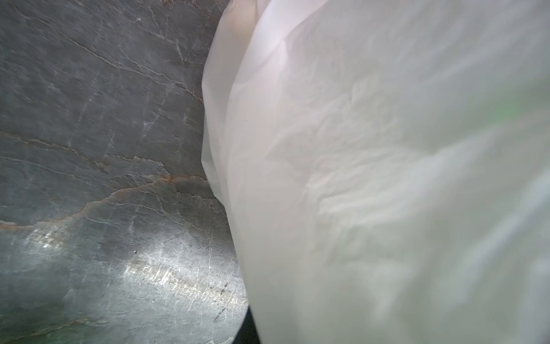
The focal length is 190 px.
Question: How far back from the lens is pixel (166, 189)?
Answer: 14.9 cm

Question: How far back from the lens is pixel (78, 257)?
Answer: 12.3 cm

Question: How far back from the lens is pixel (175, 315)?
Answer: 15.3 cm

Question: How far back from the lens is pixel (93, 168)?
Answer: 12.6 cm

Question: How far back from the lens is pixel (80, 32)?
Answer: 12.2 cm

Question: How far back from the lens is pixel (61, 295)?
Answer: 11.9 cm

